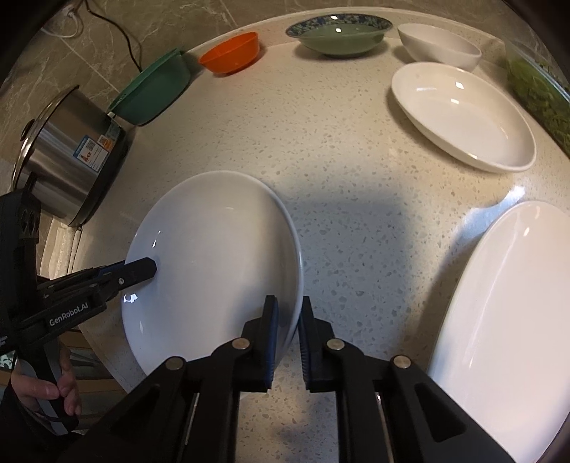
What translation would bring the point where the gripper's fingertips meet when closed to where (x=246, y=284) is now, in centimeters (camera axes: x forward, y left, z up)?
(2.1, 2.9, 0.9)

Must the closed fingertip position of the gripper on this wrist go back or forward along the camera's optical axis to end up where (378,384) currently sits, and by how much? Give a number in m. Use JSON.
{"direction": "back", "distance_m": 0.066}

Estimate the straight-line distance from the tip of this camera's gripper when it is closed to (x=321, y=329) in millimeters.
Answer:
42

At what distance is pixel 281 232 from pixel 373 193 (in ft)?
0.234

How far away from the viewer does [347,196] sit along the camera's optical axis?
0.148 meters

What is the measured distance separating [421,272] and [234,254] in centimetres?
13.1

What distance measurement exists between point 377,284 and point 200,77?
49.0cm

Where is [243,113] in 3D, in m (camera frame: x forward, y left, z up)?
(0.222, 0.052, 0.158)

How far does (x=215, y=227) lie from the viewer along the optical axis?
17.2cm

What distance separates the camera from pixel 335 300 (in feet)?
0.427

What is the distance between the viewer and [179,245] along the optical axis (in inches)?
7.08

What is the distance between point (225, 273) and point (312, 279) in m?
0.066

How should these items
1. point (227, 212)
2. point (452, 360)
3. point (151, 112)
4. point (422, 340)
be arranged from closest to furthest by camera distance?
point (452, 360)
point (422, 340)
point (227, 212)
point (151, 112)

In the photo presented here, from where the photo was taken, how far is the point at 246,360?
0.240 feet

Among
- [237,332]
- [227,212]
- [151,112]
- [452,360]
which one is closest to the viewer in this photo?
[452,360]

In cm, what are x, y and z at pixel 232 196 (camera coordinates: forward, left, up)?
(17.0, 4.4, 4.0)

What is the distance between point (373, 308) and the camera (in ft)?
0.397

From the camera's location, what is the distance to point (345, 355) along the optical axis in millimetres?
70

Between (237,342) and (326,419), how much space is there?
0.092 metres

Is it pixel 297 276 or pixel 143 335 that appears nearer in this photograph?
pixel 297 276

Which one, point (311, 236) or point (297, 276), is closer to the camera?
point (297, 276)

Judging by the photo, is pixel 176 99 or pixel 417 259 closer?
pixel 417 259

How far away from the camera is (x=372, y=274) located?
12.7cm

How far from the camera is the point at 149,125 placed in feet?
1.078

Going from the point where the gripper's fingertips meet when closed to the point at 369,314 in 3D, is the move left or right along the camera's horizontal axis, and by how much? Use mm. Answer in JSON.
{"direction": "right", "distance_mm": 49}

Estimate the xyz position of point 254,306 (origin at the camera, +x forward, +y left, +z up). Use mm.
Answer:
(144, 21, -41)
